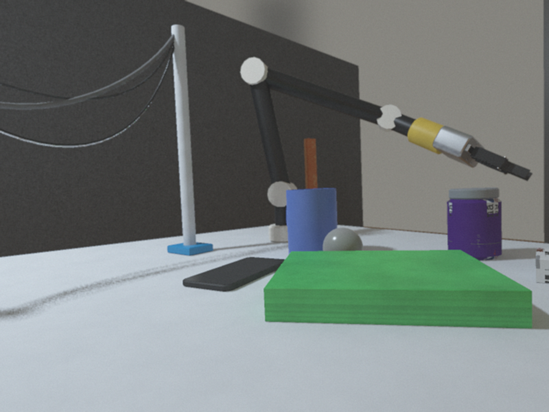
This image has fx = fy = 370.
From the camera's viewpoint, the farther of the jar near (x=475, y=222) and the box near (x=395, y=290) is the jar.
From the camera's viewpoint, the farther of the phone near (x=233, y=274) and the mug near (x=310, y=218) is the mug.
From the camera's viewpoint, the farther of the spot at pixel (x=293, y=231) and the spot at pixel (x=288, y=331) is the spot at pixel (x=293, y=231).
